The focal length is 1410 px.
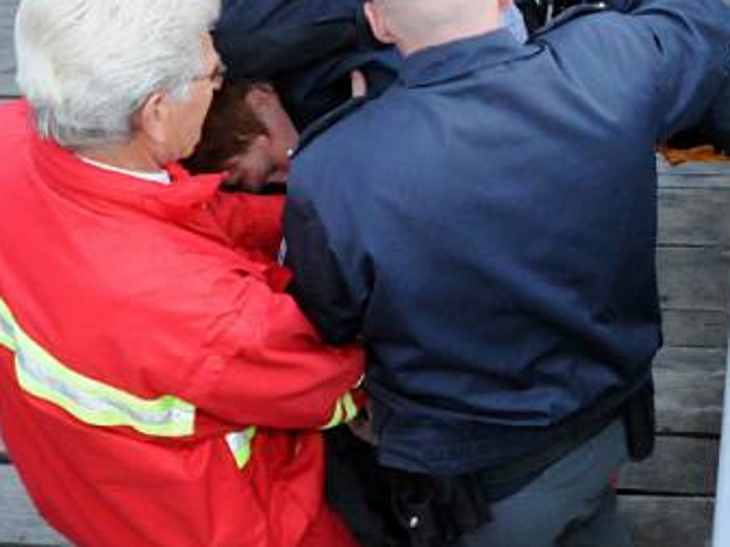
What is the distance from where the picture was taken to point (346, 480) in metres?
2.28

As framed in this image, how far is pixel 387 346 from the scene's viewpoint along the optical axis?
1.97 metres

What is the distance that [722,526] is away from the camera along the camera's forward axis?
6.02ft

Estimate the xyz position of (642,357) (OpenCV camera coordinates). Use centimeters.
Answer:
(41, 12, 206)

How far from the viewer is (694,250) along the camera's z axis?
3645 mm

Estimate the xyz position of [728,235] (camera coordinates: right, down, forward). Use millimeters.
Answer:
(967, -97, 3683)

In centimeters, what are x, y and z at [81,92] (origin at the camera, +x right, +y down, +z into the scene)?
(-35, -23, 181)

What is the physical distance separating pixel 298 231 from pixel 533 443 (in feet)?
1.54

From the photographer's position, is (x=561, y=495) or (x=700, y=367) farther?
(x=700, y=367)

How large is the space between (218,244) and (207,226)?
28mm

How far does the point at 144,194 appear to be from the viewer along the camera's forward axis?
6.16ft

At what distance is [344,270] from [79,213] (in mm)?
347

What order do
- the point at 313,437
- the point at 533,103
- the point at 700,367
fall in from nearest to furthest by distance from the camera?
the point at 533,103 < the point at 313,437 < the point at 700,367

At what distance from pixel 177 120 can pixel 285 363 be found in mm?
351

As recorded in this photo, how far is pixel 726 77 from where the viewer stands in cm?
223

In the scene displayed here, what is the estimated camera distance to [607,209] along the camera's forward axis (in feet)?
6.24

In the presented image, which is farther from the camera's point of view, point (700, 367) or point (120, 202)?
point (700, 367)

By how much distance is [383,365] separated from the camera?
2.00m

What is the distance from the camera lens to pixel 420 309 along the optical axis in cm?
189

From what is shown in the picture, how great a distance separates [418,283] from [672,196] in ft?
7.06

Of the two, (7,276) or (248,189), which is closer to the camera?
(7,276)

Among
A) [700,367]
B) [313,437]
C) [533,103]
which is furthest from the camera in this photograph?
[700,367]

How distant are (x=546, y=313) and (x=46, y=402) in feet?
2.19
